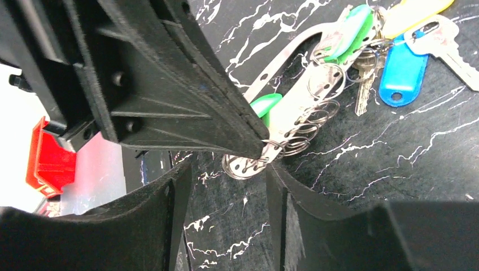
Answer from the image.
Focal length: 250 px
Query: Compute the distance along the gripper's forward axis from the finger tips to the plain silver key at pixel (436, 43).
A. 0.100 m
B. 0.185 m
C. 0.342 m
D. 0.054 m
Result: D
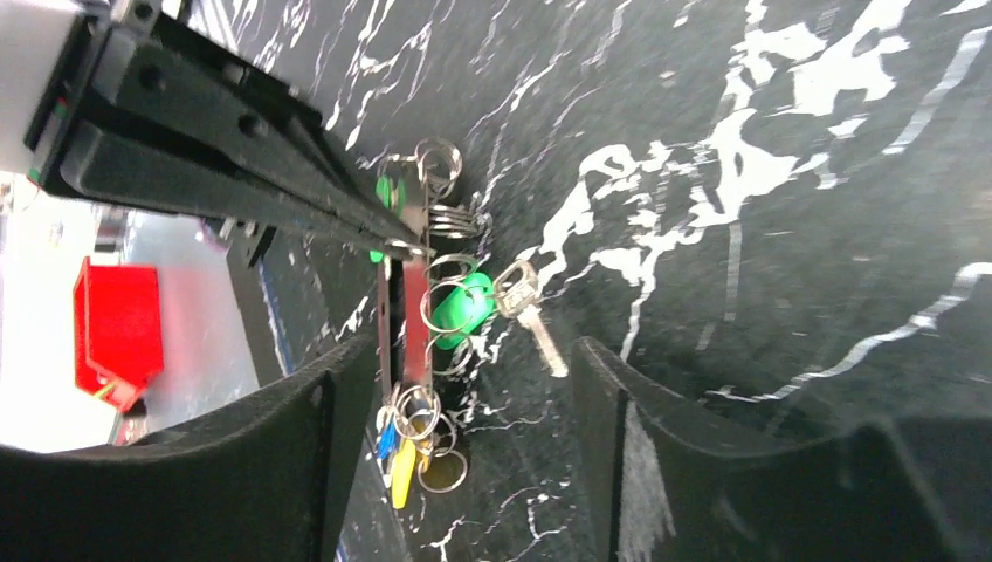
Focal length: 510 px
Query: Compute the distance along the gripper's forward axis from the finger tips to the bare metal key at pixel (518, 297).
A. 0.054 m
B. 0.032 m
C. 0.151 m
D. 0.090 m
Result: A
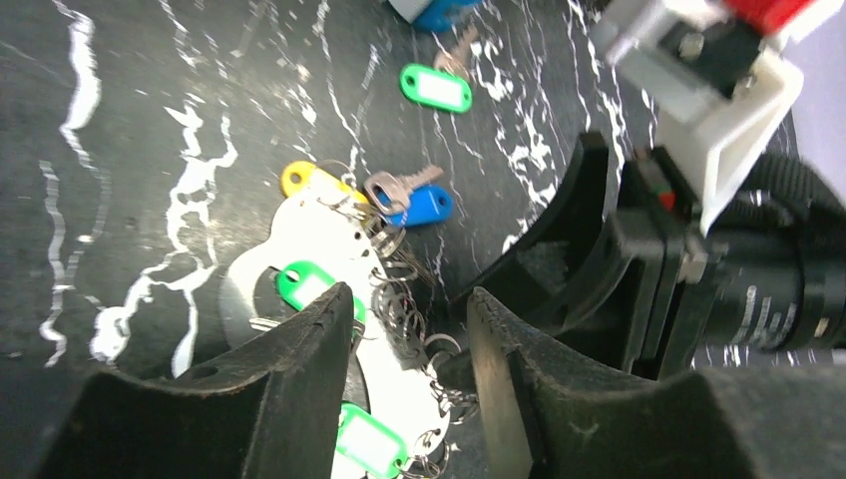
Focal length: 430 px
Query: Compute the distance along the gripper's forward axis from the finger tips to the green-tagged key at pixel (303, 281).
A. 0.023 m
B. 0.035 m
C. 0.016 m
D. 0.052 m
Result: B
